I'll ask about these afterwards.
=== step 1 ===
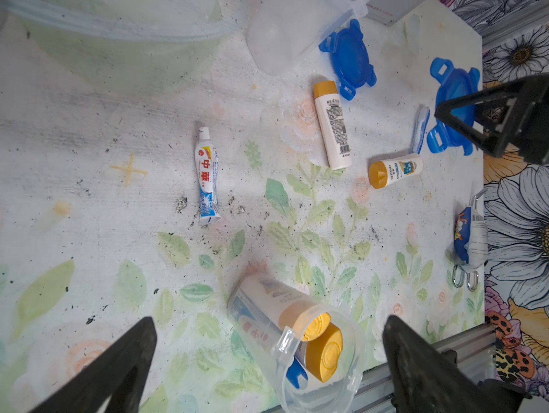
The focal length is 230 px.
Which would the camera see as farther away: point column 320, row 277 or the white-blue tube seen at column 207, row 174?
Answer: Point column 320, row 277.
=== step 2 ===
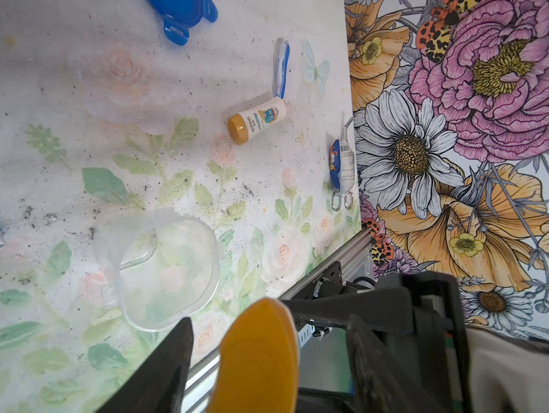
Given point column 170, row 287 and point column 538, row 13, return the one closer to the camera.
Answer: Point column 170, row 287.
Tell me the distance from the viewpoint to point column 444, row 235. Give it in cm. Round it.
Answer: ~63 centimeters.
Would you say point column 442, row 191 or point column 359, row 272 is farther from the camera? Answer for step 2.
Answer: Point column 359, row 272.
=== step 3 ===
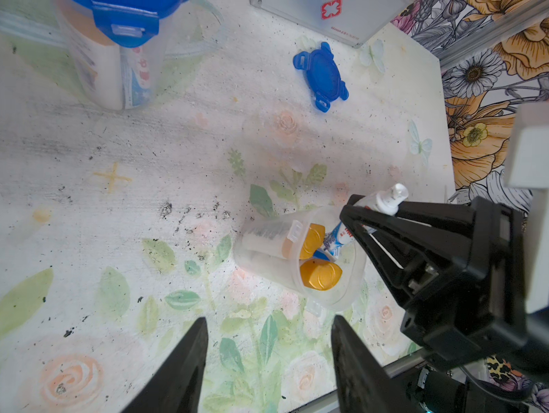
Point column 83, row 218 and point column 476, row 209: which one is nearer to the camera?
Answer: Point column 476, row 209.
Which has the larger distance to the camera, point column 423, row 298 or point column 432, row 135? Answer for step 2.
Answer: Point column 432, row 135.
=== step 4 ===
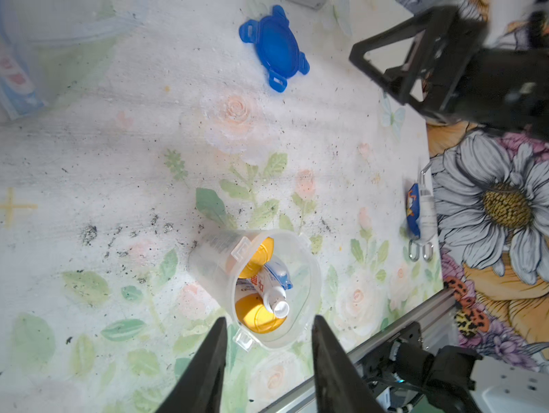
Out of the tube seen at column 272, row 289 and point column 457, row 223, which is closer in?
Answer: The tube seen at column 272, row 289.
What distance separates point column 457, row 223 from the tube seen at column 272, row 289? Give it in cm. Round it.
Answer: ~70 centimeters.
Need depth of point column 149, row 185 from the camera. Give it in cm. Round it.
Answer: ~25 centimeters.
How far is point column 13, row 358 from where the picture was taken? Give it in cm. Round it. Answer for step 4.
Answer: ~19 centimeters.
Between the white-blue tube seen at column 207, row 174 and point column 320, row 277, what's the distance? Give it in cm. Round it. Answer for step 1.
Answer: ~22 centimeters.
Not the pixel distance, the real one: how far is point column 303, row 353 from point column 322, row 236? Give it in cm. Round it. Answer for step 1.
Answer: ~17 centimeters.
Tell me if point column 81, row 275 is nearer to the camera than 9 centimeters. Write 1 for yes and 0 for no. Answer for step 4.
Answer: 0
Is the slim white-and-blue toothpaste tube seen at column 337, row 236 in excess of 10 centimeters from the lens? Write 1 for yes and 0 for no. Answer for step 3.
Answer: 1
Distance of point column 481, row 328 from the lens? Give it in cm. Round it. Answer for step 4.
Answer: ~62 centimeters.
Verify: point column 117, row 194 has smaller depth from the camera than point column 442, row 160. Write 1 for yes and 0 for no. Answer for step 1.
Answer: 1
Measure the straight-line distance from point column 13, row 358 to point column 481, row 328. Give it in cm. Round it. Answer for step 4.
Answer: ~89 centimeters.
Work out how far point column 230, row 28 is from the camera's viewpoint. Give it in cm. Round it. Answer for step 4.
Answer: ~32 centimeters.
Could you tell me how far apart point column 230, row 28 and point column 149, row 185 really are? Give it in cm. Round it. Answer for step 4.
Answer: ~23 centimeters.
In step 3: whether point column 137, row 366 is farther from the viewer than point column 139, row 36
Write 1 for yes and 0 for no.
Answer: 1
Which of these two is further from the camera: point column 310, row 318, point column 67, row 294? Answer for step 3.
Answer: Point column 310, row 318.
